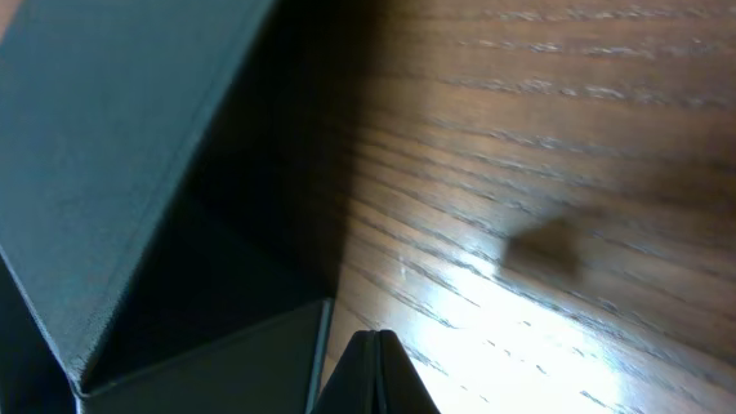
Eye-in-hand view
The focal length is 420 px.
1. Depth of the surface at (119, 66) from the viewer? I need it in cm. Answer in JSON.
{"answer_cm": 12.5}
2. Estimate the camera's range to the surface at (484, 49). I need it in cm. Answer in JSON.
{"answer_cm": 10.3}
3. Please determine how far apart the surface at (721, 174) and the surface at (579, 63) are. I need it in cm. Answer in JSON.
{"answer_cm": 3.4}
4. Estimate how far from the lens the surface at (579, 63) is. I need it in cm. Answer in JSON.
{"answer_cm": 8.9}
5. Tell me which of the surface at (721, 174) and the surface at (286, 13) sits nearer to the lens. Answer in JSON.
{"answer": "surface at (721, 174)"}
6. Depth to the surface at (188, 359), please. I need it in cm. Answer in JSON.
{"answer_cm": 11.3}
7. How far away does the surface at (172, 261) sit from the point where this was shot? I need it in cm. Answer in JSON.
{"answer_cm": 14.9}
